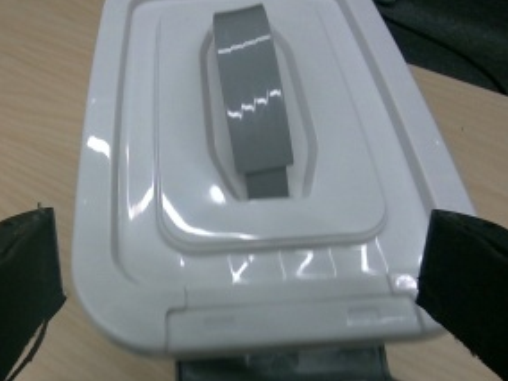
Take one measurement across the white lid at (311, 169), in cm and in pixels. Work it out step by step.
True size ≈ 16.5 cm
Endpoints: (81, 169), (453, 169)
Size in pixels = 453 - 81 = 372 px
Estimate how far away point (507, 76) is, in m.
1.248
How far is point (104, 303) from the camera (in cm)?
14.2
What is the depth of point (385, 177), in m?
0.174
